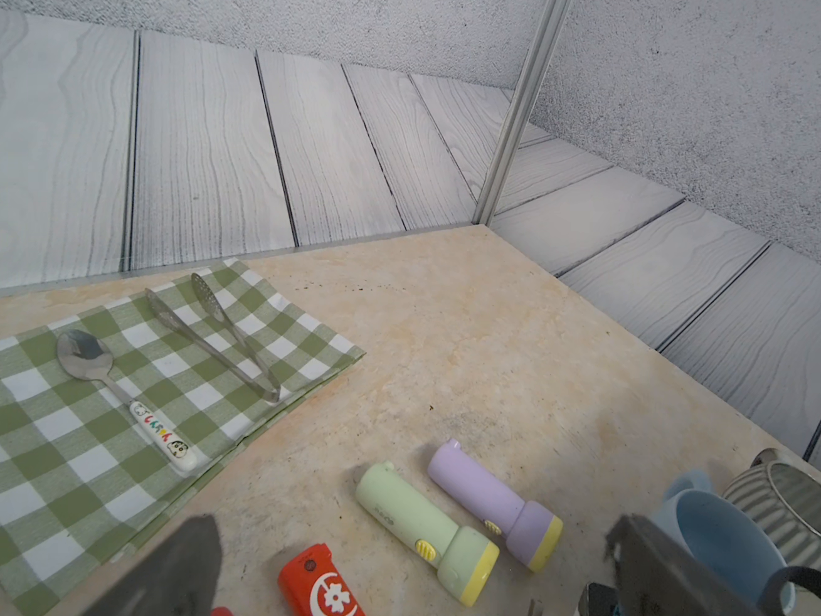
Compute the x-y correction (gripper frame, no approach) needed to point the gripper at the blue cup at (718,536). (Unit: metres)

Right 0.267 m; down 0.247 m

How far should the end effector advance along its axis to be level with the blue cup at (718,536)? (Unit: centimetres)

Approximately 16.8 cm

